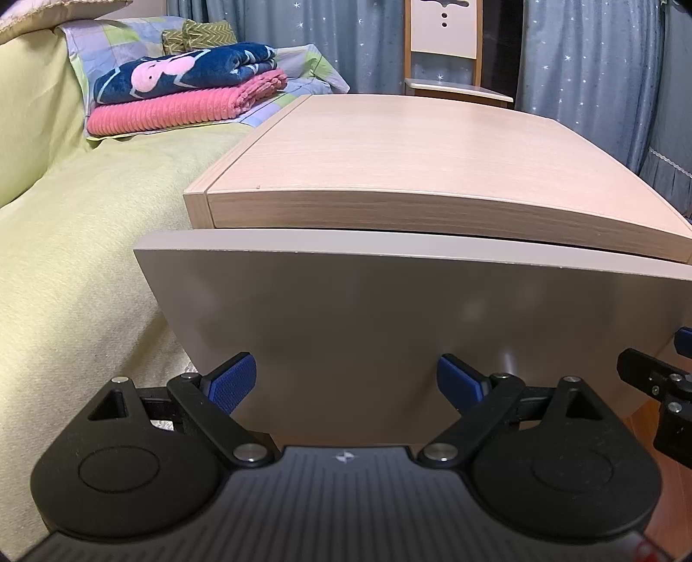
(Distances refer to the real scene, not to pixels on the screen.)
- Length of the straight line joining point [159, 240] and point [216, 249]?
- About 0.038 m.
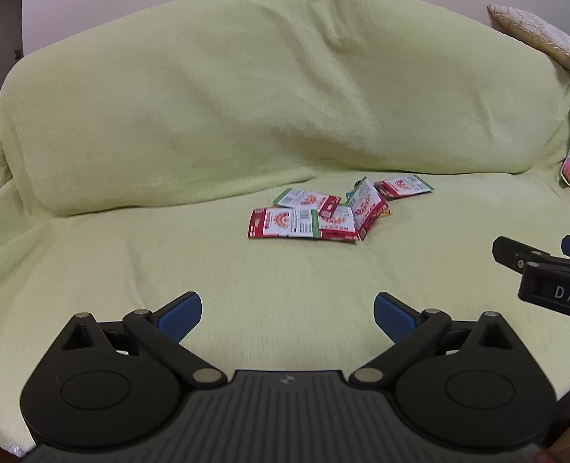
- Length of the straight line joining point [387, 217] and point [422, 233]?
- About 0.071 m.
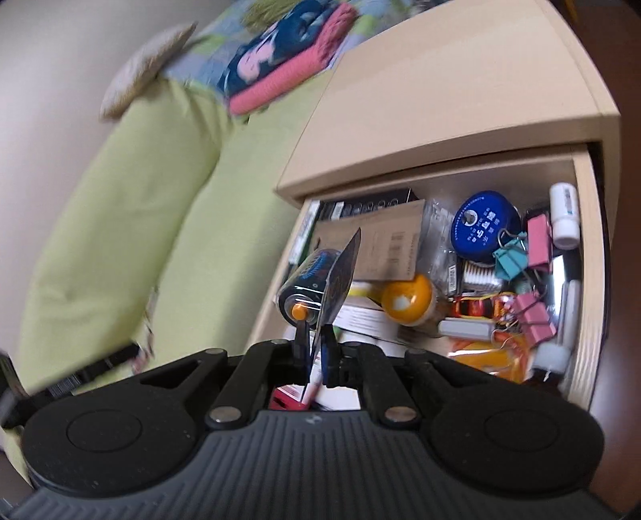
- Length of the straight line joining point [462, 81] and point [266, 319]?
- About 0.329 m.
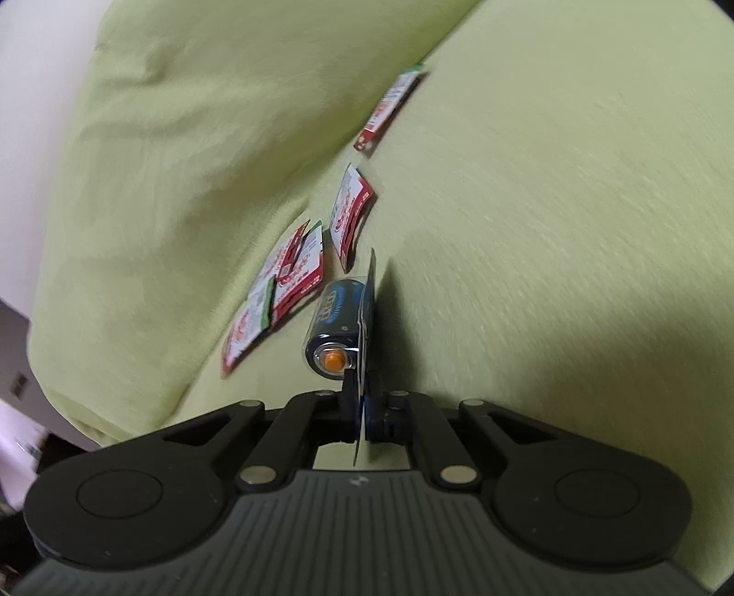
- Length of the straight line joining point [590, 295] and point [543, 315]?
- About 0.019 m.
